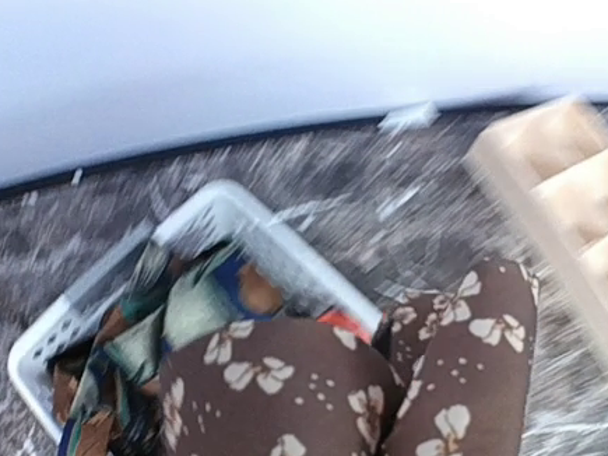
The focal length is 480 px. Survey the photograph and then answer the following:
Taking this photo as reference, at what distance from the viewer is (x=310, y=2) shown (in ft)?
1.228

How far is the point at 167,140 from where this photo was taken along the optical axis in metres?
0.475

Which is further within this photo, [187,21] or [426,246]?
[426,246]

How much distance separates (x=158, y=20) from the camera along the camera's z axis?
0.349 m

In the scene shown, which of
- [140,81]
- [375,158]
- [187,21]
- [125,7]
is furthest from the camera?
[375,158]

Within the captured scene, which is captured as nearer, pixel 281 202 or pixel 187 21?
pixel 187 21

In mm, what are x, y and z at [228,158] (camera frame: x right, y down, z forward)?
(-74, -67, 461)

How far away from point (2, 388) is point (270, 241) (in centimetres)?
26.6

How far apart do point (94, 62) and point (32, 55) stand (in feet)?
0.176

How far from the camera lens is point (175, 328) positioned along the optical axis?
27.1 cm

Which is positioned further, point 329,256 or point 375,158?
point 375,158

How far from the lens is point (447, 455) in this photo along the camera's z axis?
7.4 cm

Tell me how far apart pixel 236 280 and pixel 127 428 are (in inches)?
4.54

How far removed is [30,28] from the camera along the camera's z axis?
0.311 m

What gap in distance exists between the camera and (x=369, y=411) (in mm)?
84

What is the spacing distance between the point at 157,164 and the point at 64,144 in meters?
0.098

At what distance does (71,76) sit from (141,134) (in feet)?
0.338

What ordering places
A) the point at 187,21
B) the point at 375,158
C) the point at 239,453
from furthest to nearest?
the point at 375,158
the point at 187,21
the point at 239,453

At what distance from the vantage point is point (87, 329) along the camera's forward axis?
319 millimetres

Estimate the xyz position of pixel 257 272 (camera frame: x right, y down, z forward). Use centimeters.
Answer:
(-3.1, 2.9, 31.8)

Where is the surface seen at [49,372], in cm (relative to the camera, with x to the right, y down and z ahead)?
(-18.4, 9.9, 30.1)

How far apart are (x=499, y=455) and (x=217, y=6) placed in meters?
0.370

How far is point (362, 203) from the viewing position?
451mm
